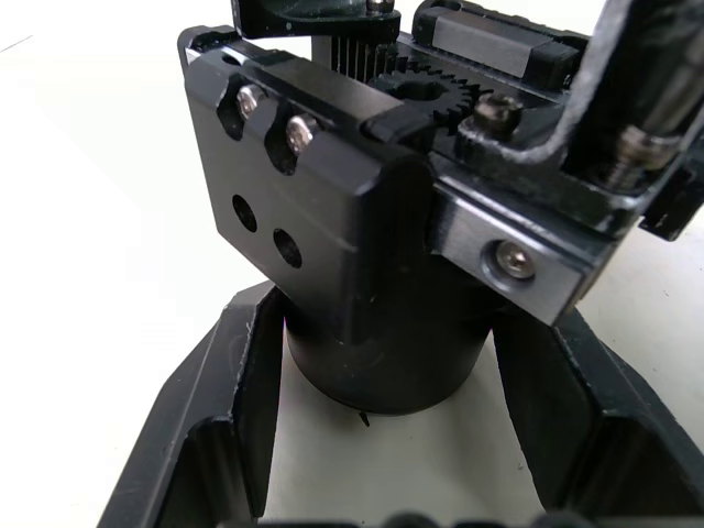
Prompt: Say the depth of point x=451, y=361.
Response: 8.1 cm

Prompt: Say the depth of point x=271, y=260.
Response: 6.7 cm

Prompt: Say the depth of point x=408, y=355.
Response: 7.6 cm

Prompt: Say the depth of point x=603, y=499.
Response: 6.1 cm

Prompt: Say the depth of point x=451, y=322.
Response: 7.1 cm

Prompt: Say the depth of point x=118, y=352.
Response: 10.3 cm

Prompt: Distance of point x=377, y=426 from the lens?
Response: 9.3 cm

